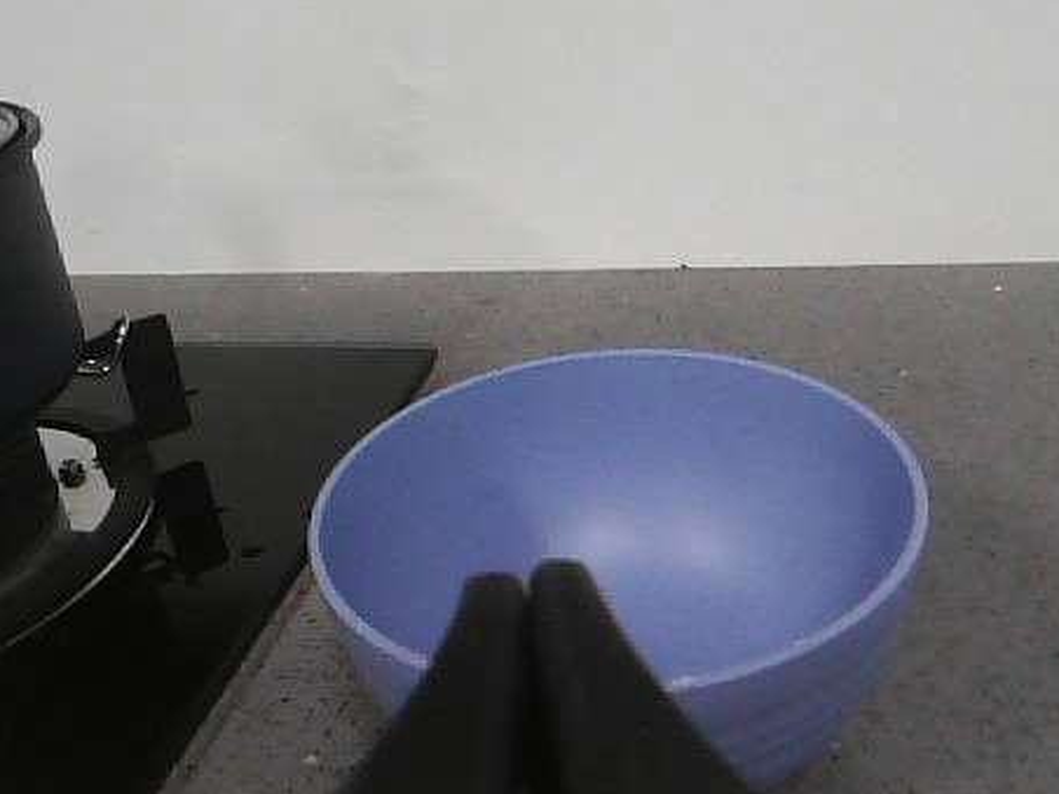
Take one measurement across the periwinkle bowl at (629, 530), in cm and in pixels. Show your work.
Real size ≈ 14.4 cm
Opposite edges: (321, 488), (907, 603)
Apparent size = sqrt((907 - 321)^2 + (603 - 488)^2) = 597 px
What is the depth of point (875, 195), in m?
0.559
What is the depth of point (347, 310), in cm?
58.5
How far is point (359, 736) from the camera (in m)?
0.317
